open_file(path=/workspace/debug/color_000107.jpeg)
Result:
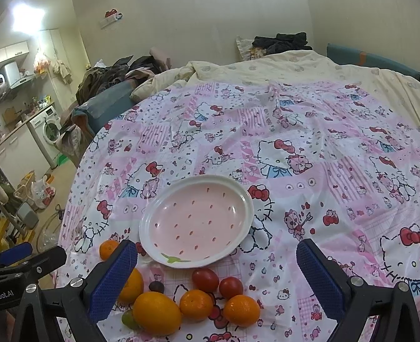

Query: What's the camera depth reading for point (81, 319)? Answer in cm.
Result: Approx. 4.0 cm.
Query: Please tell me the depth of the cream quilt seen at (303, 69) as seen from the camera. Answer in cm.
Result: Approx. 95.9 cm.
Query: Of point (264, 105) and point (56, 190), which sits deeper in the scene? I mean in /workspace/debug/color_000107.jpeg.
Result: Point (56, 190).
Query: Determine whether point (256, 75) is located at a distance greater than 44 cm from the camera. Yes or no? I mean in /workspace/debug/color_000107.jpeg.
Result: Yes.
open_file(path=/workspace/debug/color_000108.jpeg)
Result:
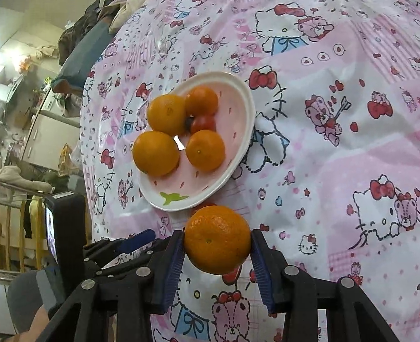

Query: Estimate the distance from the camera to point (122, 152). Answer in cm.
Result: Approx. 33.9 cm.
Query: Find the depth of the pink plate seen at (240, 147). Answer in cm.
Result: Approx. 18.7 cm.
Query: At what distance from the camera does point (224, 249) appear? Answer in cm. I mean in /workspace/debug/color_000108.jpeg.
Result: Approx. 9.9 cm.
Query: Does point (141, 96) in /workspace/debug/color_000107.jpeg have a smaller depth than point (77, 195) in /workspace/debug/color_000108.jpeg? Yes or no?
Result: No.
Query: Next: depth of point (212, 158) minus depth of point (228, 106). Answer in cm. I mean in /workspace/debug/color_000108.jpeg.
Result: Approx. -3.5 cm.
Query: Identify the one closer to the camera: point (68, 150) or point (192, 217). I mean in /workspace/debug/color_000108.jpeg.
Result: Point (192, 217).
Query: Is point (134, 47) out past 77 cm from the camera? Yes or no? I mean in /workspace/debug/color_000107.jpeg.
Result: Yes.
